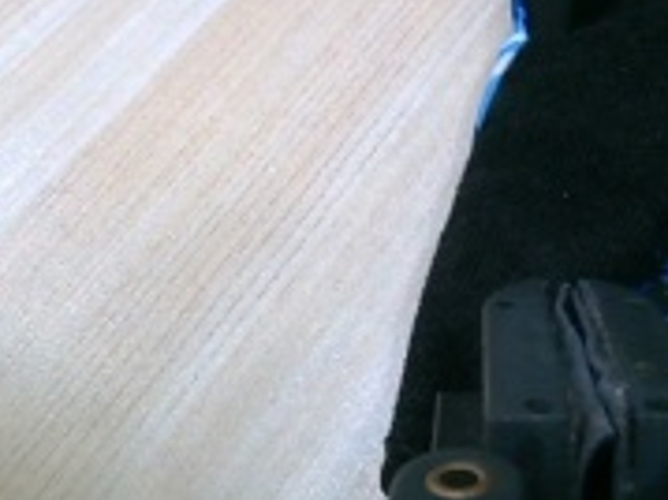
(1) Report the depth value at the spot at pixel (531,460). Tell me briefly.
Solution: It's roughly 69 mm from the lens.
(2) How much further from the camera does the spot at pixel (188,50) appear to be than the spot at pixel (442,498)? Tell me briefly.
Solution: The gap is 106 mm.
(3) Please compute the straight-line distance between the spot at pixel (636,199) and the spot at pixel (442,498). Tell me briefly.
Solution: That's roughly 64 mm.
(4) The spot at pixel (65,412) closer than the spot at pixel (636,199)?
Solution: no
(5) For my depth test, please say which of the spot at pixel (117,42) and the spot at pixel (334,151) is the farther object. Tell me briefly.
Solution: It would be the spot at pixel (117,42).
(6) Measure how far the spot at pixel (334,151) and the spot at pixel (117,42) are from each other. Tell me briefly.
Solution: Roughly 55 mm.
